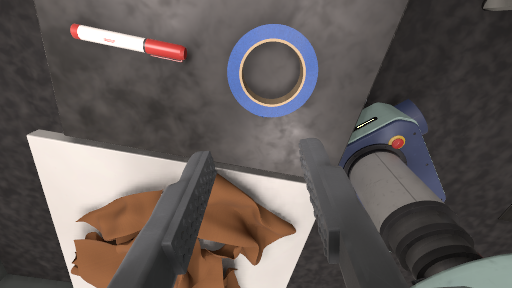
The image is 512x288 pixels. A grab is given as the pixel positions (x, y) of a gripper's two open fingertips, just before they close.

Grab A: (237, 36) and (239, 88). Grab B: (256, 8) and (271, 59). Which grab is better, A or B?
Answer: B

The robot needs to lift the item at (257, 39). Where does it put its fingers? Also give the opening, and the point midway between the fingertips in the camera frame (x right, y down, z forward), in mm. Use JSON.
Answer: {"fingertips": [[222, 82], [253, 76]], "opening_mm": 42, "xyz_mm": [-24, -86, 306]}

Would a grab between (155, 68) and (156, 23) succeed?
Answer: Yes

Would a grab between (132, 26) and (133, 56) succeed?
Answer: Yes

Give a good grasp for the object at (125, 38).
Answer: [[132, 24], [134, 58]]

